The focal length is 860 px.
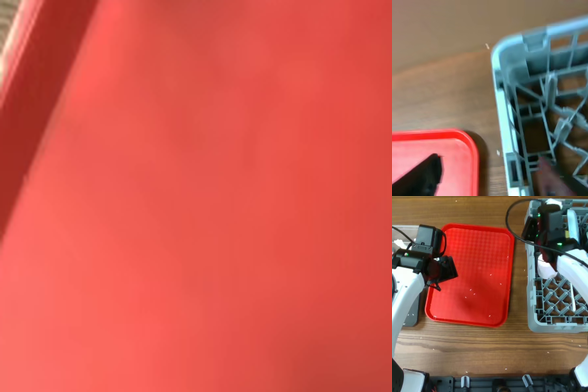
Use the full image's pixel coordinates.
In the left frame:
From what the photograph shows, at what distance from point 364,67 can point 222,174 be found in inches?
1.91

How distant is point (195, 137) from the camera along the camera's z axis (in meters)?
0.232

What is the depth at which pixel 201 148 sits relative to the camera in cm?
23.2

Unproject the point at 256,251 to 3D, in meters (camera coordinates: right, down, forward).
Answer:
(0.017, 0.015, 0.235)

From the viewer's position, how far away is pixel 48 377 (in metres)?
0.238

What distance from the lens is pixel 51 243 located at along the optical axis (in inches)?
9.22

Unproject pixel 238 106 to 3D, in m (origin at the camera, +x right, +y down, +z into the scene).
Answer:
(0.012, -0.024, 0.232)

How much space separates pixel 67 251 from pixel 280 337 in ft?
0.207

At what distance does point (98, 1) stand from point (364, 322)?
0.369ft

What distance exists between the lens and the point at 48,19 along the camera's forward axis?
0.225 meters

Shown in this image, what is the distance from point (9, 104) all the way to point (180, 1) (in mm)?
51

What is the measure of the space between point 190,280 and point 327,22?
0.079m

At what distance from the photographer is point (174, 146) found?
232 millimetres

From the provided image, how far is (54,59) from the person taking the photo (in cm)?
22.8

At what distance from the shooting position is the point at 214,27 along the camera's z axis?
230 millimetres

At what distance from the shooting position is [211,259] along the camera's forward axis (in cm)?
23.5

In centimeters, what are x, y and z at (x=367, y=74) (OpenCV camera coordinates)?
(4.7, -3.3, 23.1)
